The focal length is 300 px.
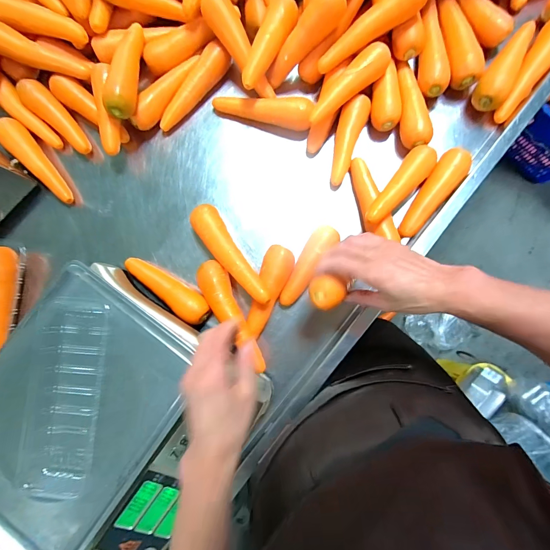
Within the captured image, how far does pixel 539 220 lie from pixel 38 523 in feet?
5.71

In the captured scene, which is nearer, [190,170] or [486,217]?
[190,170]

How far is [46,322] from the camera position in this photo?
40.3cm

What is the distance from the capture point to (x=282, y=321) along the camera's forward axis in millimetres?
494

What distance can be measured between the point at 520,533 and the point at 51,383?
486 mm

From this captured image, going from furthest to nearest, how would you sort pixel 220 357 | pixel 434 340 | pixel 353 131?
pixel 434 340
pixel 353 131
pixel 220 357

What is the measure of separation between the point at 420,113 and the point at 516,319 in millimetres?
353

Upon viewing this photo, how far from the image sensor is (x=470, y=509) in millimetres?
161

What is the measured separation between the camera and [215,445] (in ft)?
0.92

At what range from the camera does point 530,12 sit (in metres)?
0.54

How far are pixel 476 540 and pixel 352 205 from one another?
43.6cm

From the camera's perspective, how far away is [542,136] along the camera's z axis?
1122 millimetres

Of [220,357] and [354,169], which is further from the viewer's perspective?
[354,169]

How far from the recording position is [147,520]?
43.6 cm

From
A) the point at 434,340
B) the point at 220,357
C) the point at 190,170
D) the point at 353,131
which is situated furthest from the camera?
the point at 434,340

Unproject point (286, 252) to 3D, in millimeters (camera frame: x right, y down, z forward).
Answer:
(18, -35, 469)

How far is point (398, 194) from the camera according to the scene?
44.8 centimetres

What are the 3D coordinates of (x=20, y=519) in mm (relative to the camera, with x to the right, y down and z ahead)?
(-327, 314, 390)

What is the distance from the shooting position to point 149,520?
438 millimetres

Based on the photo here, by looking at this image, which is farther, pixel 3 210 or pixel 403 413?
pixel 3 210

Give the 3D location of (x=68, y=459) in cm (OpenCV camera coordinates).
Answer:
(-27.3, 24.4, 40.2)

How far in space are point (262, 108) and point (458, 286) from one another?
1.344ft

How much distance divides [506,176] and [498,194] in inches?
2.97
